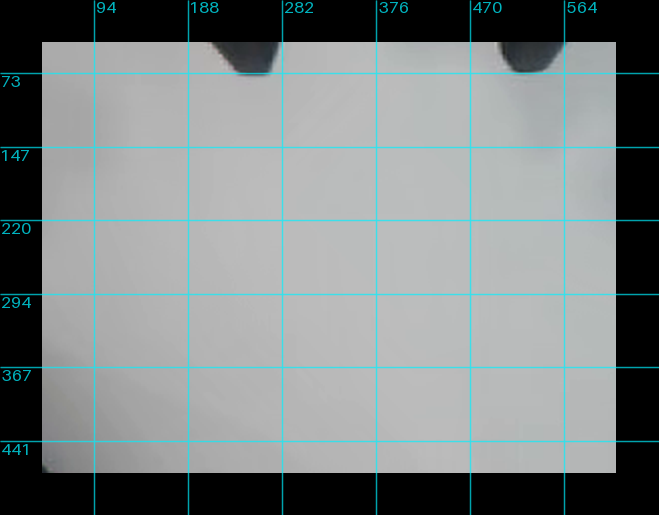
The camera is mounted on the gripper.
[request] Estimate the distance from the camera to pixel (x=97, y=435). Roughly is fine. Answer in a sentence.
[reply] It's about 485 mm away.
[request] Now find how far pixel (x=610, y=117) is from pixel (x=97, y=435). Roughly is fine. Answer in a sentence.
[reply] My estimate is 279 mm.
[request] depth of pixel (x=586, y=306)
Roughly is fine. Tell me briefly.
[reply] Approximately 455 mm.
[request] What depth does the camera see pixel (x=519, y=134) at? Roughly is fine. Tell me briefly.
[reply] Depth: 398 mm.
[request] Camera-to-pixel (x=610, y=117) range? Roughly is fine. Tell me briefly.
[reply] About 395 mm.
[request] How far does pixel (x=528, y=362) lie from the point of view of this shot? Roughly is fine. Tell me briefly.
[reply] 474 mm, roughly.
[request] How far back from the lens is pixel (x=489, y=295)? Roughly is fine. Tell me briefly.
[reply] 448 mm from the camera.
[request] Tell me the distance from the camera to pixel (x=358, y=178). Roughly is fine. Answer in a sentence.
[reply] Pixel (x=358, y=178) sits about 407 mm away.
